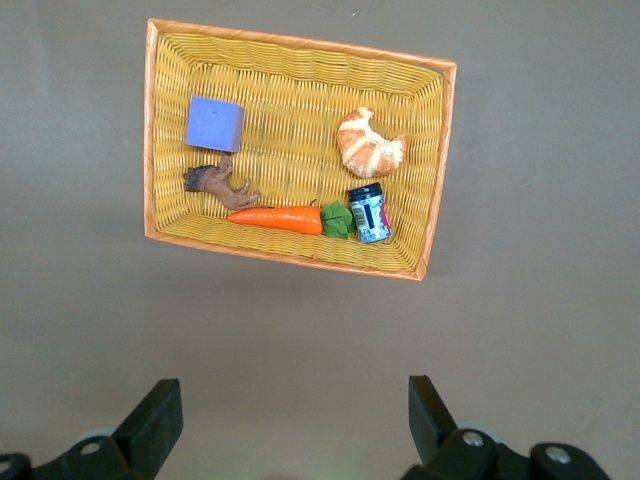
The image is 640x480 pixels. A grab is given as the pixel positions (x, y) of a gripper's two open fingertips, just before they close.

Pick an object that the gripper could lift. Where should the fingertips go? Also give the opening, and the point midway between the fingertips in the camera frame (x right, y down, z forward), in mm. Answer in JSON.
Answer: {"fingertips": [[210, 94], [226, 157]], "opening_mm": 88, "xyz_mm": [-144, -159, 534]}

